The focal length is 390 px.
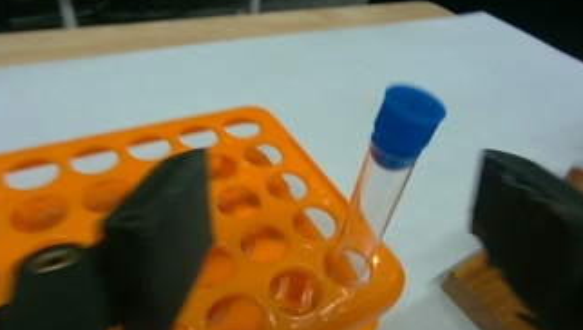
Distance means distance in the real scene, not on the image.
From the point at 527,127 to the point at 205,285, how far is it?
317 millimetres

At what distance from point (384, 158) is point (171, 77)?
9.77 inches

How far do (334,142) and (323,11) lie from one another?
1.017 ft

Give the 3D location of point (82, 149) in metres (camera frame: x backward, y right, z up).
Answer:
(-0.169, -0.088, 0.007)

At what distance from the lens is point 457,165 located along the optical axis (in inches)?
10.99

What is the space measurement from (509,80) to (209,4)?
1.896m

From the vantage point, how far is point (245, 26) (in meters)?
0.452

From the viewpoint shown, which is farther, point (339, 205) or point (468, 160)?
point (468, 160)

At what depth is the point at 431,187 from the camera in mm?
257

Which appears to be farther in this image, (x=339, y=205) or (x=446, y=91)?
(x=446, y=91)

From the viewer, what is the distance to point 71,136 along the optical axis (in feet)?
0.805

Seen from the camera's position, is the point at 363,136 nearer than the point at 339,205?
No

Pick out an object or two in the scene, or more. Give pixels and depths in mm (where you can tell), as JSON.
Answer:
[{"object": "orange rack", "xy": [38, 180]}, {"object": "blue cap", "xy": [406, 120], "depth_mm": 95}]

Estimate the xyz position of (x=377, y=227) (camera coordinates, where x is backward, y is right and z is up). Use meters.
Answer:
(-0.121, 0.027, -0.019)

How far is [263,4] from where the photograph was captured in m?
2.133

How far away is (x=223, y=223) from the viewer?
15.2 cm

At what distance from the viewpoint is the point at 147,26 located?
0.415 m

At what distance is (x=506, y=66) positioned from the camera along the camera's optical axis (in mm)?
426
